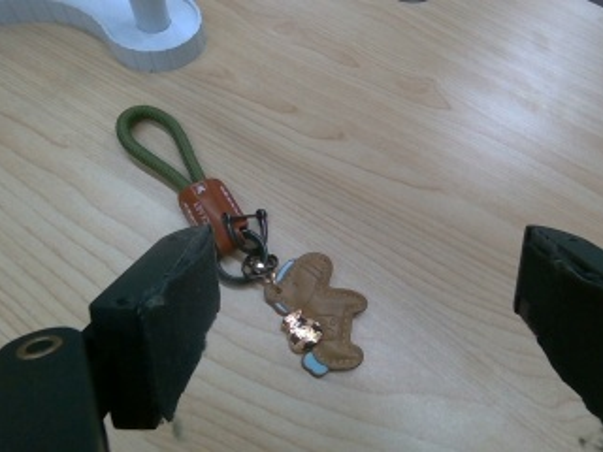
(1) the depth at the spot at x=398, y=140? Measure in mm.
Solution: 244
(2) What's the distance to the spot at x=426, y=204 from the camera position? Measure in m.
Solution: 0.225
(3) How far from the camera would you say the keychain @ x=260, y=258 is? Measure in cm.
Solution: 20.1
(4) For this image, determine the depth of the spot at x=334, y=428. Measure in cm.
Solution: 17.4
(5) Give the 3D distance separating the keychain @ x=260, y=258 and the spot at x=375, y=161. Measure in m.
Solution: 0.090
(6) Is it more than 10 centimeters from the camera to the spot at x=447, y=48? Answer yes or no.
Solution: yes
